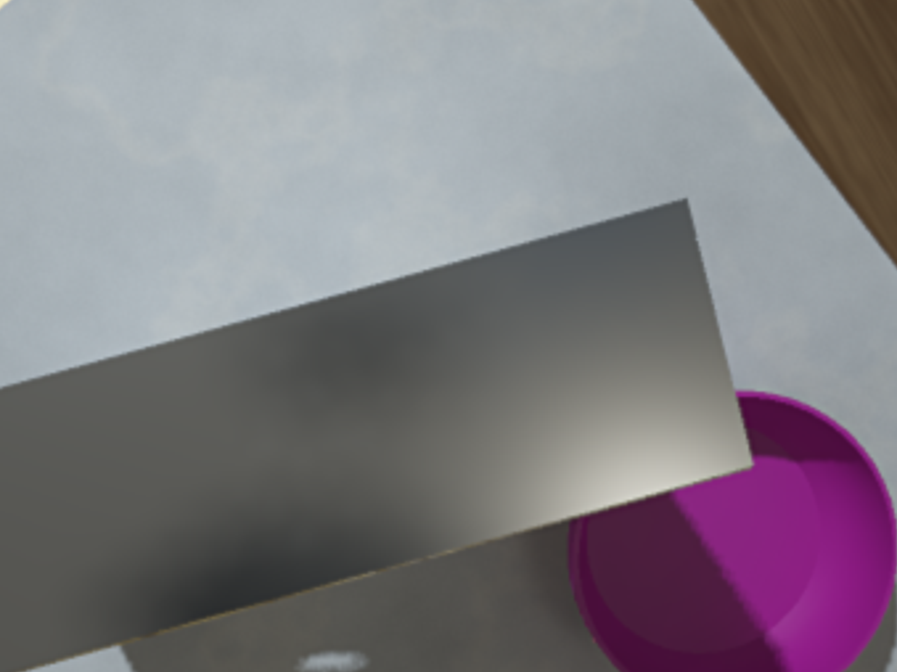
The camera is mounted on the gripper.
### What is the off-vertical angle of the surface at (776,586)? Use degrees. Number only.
90

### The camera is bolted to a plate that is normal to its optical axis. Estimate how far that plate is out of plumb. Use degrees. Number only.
84

